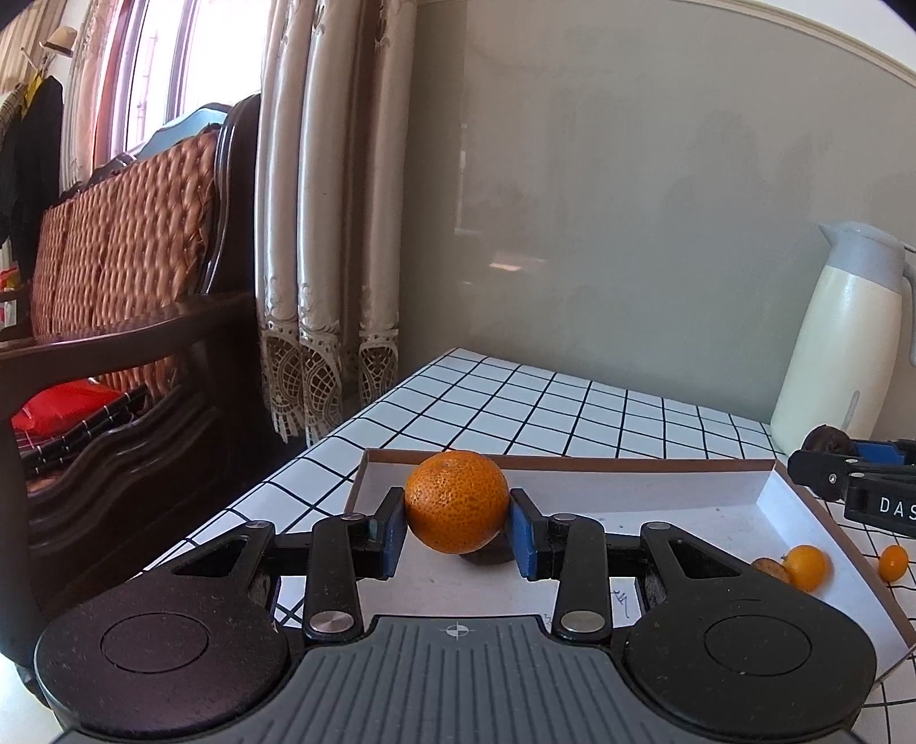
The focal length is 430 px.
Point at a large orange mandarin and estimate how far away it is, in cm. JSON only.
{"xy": [456, 494], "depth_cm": 13.3}
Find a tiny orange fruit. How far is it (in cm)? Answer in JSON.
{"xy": [806, 564], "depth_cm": 20.0}
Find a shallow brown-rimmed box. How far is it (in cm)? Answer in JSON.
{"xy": [745, 507], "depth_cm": 29.8}
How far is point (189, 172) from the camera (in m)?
0.546
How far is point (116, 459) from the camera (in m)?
0.459
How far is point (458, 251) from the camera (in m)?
0.575
